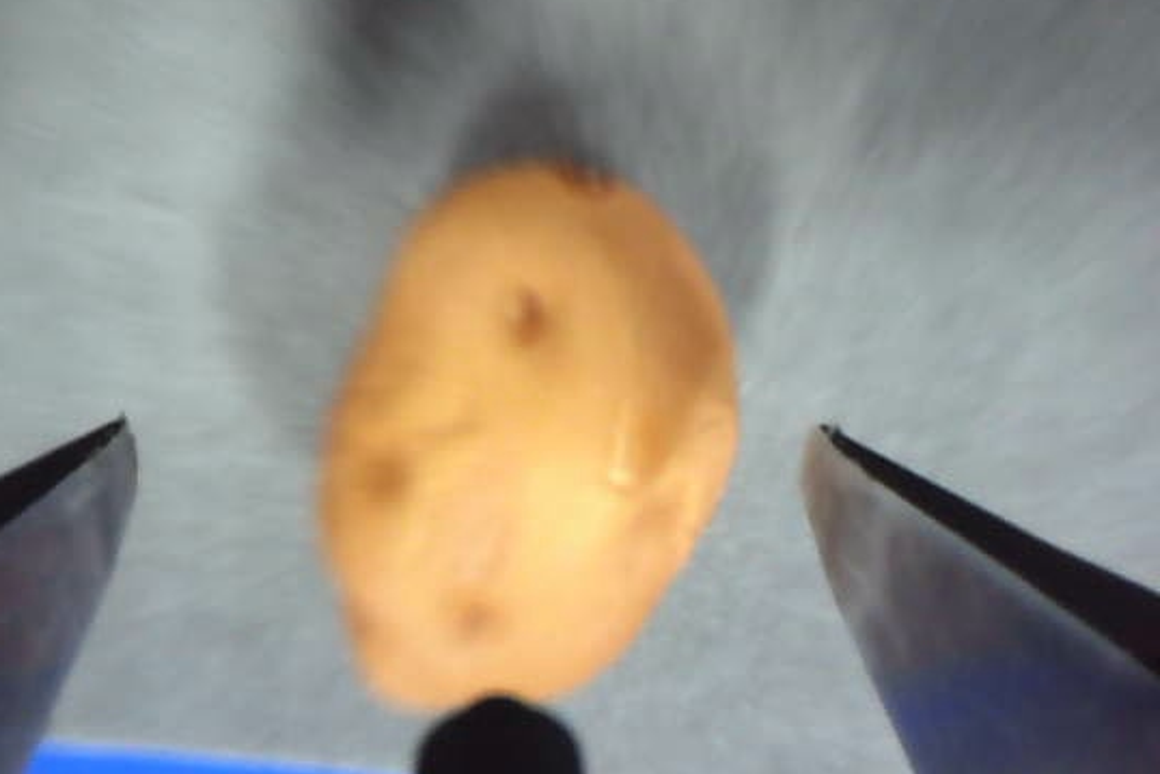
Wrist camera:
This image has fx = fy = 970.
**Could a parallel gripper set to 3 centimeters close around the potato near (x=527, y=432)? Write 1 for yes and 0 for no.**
0

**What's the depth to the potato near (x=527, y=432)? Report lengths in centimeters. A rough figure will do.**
Its depth is about 15 centimeters.

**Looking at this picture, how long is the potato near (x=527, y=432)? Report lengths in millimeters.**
Roughly 95 millimeters at its longest.

